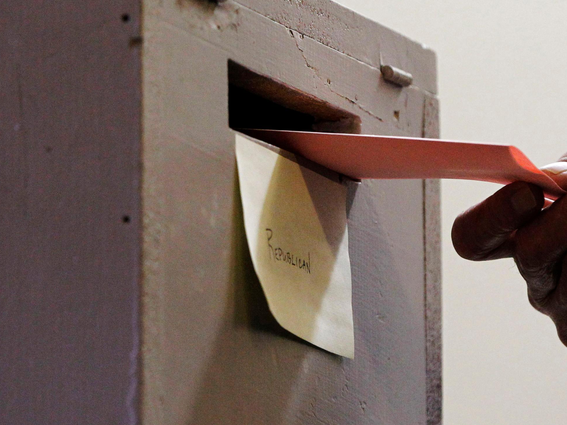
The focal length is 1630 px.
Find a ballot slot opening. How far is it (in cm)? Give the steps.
Location: (281, 106)
Edges: (229, 91), (360, 128)
Span in pixels = √((360 - 229)² + (128 - 91)²) = 136 px
Real span ≈ 5.7 cm
Depth = focal length × real span / span in pixels = 1630 × 5.7 / 136 = 68.3 cm
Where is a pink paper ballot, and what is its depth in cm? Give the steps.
Location: (411, 158)
Edges: (241, 129), (563, 191)
Span in pixels = √((563 - 241)² + (191 - 129)²) = 328 px
Real span ≈ 12.2 cm
Depth = focal length × real span / span in pixels = 1630 × 12.2 / 328 = 60.6 cm
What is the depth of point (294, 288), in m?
0.606
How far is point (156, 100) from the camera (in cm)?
54.0
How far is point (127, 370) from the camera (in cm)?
52.5
